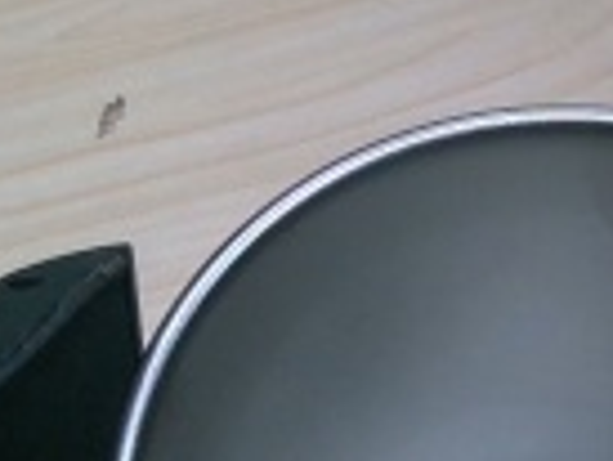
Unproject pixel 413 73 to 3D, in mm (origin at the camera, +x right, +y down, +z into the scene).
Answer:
(30, -43, 269)

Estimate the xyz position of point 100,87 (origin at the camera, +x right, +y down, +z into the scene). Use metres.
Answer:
(-0.054, -0.039, 0.284)

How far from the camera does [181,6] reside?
0.30m

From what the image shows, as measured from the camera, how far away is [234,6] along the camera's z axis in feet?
0.98

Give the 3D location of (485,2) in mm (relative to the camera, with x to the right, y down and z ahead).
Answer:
(54, -68, 286)

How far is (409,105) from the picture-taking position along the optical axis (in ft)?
0.86

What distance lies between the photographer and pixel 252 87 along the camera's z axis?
276 millimetres

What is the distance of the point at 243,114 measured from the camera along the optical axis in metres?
0.27

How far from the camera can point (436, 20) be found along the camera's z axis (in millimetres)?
283

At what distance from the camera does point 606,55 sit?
0.866ft

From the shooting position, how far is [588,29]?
273 mm

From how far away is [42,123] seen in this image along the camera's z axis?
0.909ft

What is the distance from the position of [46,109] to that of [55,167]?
23 mm
